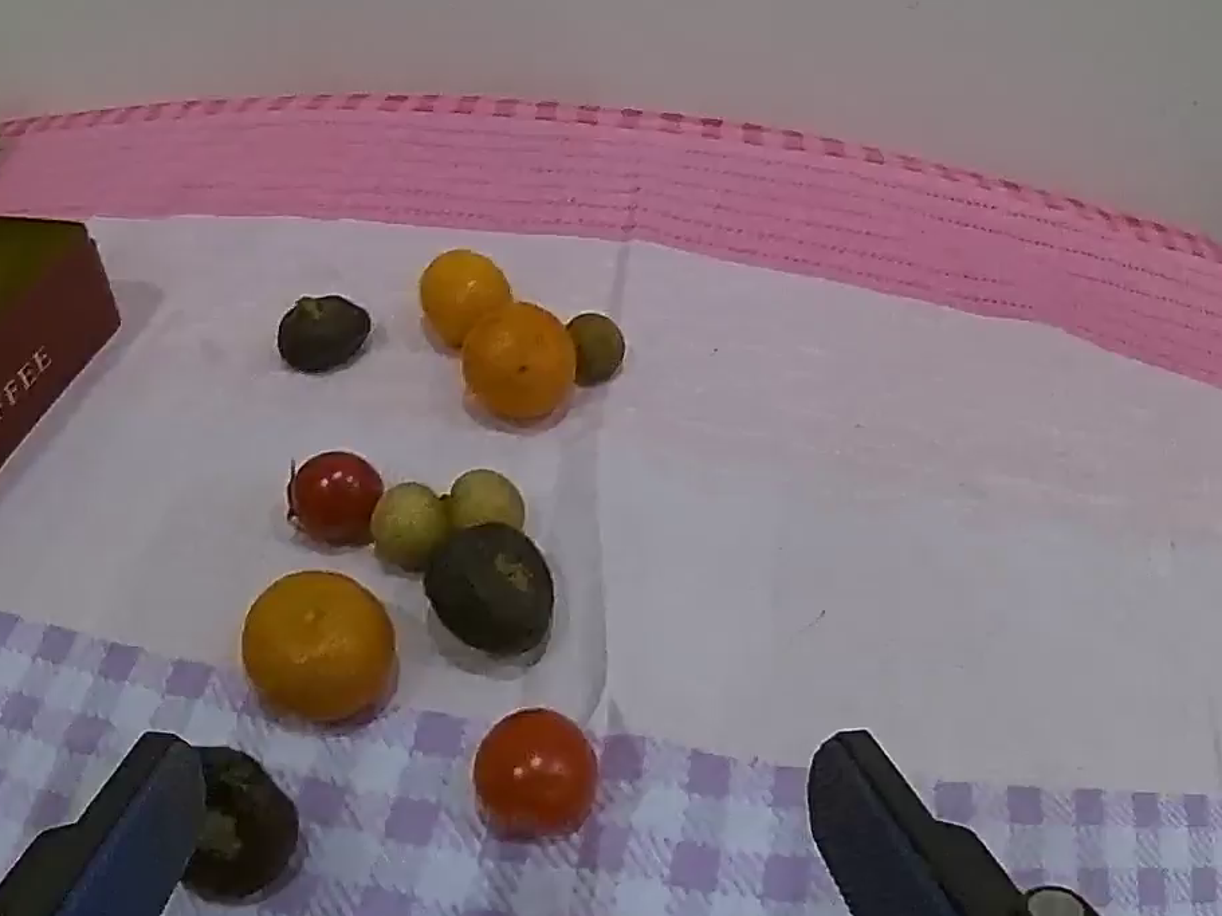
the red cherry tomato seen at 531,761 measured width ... 30 mm
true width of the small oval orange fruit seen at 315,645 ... 41 mm
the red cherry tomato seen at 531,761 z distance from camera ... 190 mm
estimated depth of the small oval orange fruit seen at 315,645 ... 205 mm
